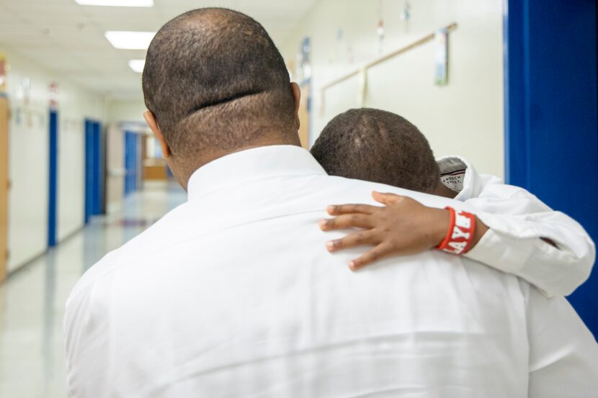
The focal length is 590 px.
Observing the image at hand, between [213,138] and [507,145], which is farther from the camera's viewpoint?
[507,145]

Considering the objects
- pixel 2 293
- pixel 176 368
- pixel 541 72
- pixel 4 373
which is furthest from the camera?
pixel 2 293

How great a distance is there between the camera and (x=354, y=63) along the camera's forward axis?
4.61 meters

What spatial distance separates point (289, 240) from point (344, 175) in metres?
0.25

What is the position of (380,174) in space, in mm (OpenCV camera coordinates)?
(144, -43, 1053)

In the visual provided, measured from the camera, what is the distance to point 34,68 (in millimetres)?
8578

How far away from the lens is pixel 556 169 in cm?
228

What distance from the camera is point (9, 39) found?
704 centimetres

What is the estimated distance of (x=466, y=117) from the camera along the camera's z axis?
2.69 metres

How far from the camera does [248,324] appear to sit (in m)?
0.83

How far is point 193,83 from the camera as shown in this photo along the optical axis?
0.91 meters

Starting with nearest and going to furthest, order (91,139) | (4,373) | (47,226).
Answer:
(4,373), (47,226), (91,139)

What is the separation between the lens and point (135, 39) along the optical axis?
757 cm

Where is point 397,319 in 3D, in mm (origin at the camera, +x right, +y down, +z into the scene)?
(139, 170, 839)

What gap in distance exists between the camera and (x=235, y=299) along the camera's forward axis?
2.74ft

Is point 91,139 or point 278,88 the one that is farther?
point 91,139

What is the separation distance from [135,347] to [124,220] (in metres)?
11.7

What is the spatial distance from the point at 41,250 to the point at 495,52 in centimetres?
761

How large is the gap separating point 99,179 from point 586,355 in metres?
13.4

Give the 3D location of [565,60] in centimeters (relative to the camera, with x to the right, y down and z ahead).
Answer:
(102, -53, 227)

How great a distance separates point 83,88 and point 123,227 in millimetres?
3320

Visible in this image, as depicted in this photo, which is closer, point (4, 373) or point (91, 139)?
point (4, 373)

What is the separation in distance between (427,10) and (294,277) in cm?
260
